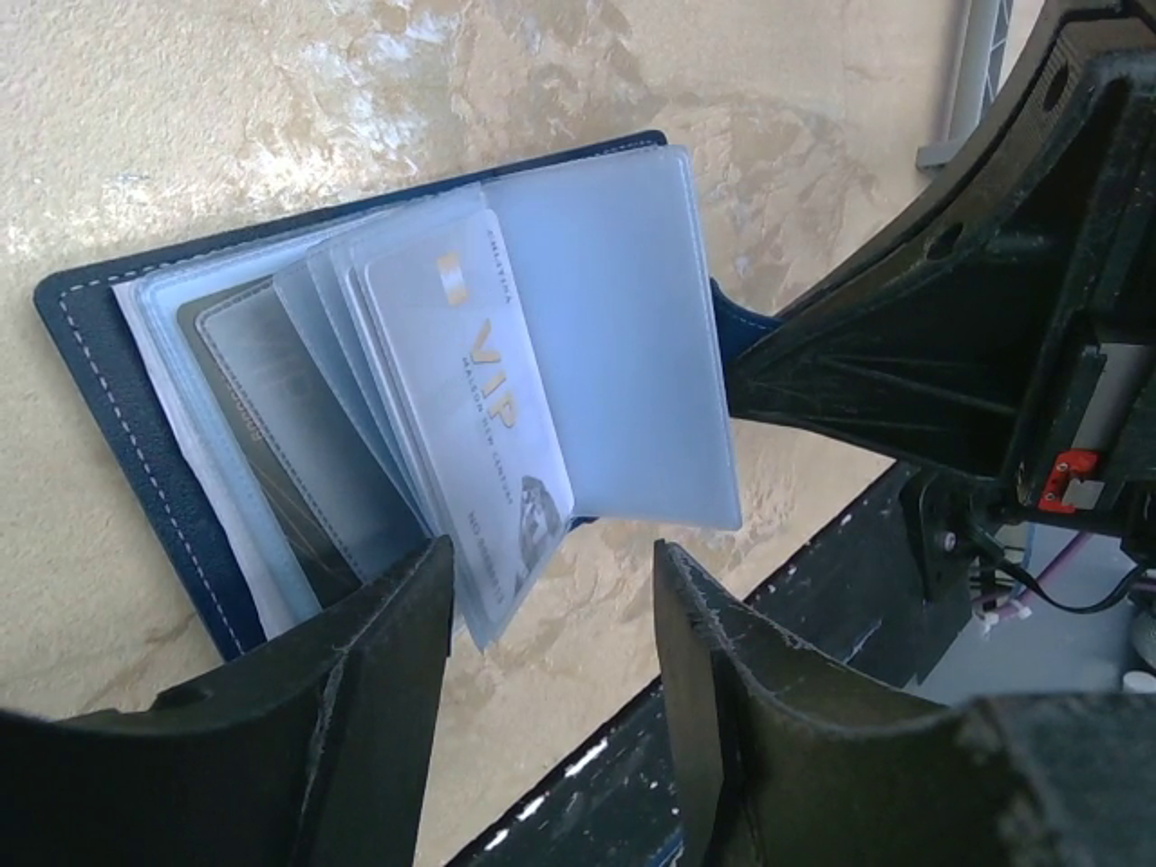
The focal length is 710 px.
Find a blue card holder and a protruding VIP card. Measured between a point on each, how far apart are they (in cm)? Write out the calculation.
Blue card holder: at (78, 307), depth ≈ 12.5 cm
Protruding VIP card: at (443, 293), depth ≈ 14.4 cm
Difference across the image ≈ 6.2 cm
Depth difference = 14.4 - 12.5 = 1.9 cm
Distance = √(difference across the image² + depth difference²) = √(6.2² + 1.9²) = 6.5 cm
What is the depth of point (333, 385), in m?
0.14
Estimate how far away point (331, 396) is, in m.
0.14
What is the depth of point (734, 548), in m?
0.27
